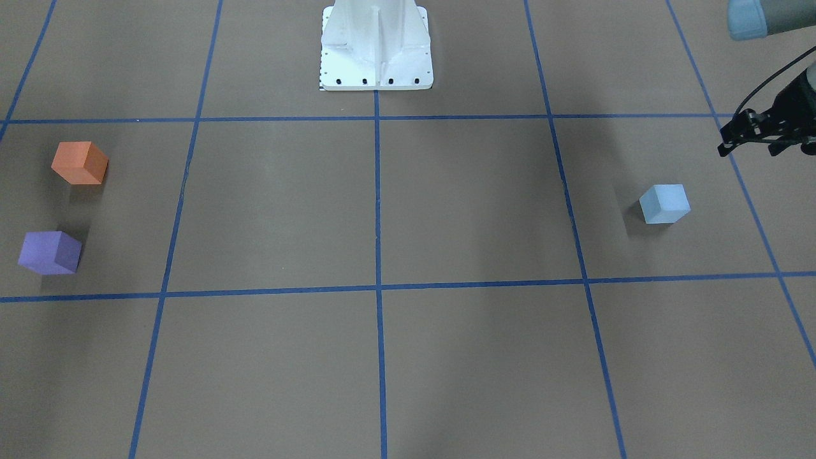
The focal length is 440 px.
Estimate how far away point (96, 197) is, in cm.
88.2
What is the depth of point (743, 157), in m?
1.006
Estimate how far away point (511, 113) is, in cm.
101.8
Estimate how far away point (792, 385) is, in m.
0.792
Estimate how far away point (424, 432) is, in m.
0.732
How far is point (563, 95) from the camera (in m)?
1.058
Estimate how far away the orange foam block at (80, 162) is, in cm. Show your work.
Edges: (80, 141), (80, 184)
Real size ≈ 8.5 cm
Size in the image = 184 − 141 = 43 px
Depth = focal length × real size / size in the image = 440 × 8.5 / 43 = 87.0 cm
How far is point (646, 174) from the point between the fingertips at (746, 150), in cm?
20.8
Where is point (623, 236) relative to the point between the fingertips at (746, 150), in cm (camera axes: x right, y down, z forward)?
-15.3, 15.1, 12.9
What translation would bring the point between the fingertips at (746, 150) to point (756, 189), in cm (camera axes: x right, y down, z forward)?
17.2, 4.9, 19.7
